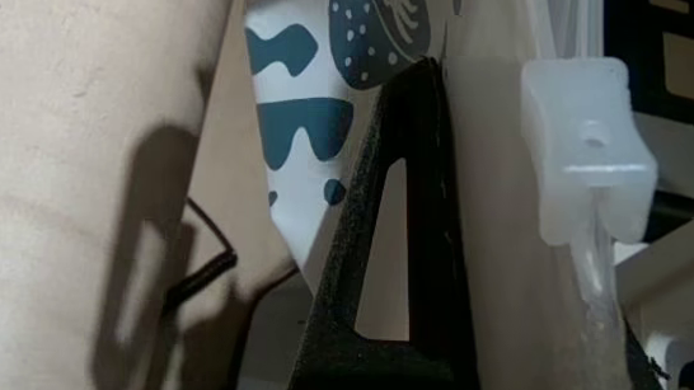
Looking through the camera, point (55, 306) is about 7.9 inches away.
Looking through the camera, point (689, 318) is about 15.1 inches away.
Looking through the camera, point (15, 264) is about 7.9 inches away.
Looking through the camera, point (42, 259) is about 8.0 inches away.
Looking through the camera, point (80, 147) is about 8.5 inches away.
